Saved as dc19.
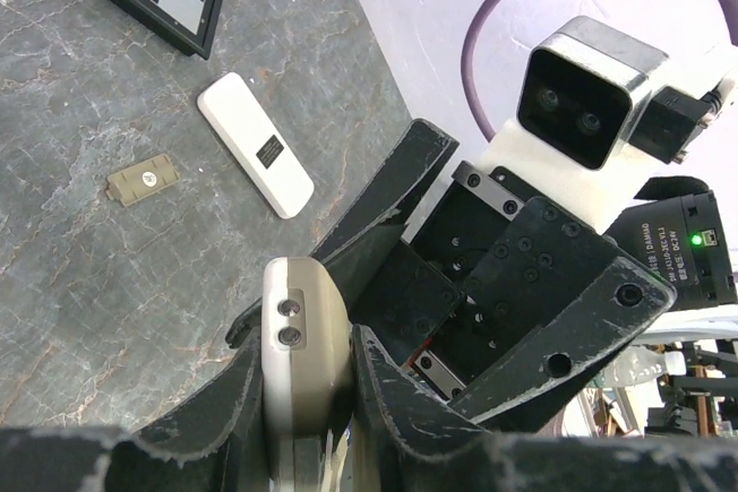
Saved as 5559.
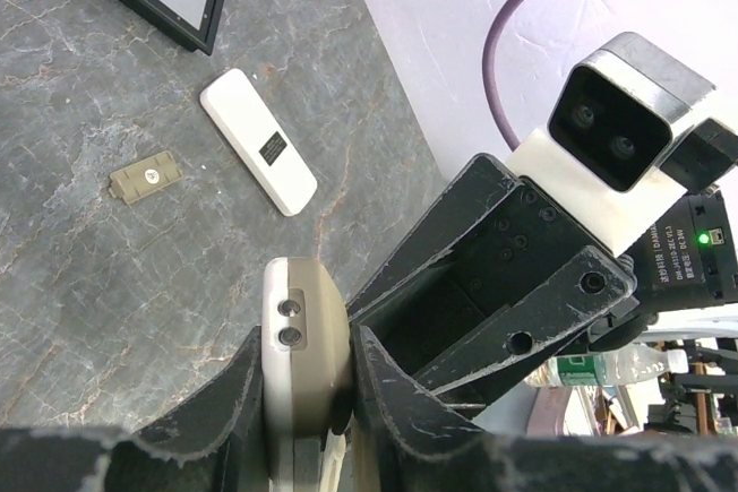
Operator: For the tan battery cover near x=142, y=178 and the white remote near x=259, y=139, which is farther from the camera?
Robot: white remote
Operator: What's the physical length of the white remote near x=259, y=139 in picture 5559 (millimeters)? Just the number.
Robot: 136
